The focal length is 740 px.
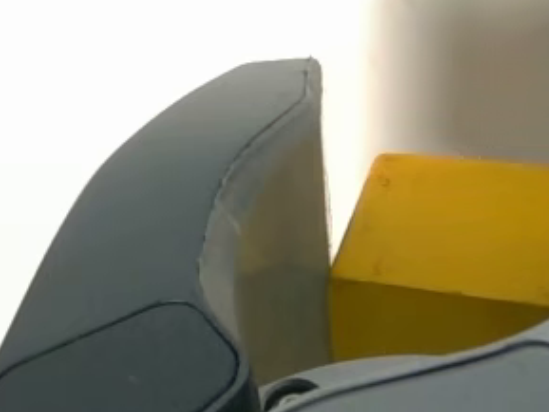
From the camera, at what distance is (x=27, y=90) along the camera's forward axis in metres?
0.249

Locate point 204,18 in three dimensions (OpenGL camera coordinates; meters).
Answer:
(-0.020, 0.055, -0.212)

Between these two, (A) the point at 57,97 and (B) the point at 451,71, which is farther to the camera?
(A) the point at 57,97

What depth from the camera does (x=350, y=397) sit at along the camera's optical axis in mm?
62

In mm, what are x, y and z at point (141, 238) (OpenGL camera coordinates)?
(-15, -3, -85)

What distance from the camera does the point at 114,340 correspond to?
7.5 centimetres

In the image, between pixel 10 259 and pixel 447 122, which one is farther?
pixel 10 259

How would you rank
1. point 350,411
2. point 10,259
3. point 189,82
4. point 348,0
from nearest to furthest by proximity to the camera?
point 350,411, point 348,0, point 189,82, point 10,259

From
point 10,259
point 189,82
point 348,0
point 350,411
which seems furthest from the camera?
point 10,259

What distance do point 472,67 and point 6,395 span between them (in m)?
0.157

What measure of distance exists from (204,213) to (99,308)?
0.053 ft

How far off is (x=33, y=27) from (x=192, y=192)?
0.546ft

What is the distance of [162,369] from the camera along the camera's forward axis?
0.071 meters

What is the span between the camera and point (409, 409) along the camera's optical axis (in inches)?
2.38

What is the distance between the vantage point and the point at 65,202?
0.274 metres

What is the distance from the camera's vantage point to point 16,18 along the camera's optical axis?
232 millimetres

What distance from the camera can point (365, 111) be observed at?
214 mm

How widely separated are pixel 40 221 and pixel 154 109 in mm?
78

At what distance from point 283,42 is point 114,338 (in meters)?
0.148

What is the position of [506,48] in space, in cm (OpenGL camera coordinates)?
(6.1, 4.2, -19.0)

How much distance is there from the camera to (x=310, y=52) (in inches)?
8.20

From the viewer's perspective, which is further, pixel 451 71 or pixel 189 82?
pixel 189 82

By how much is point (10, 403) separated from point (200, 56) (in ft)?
0.530
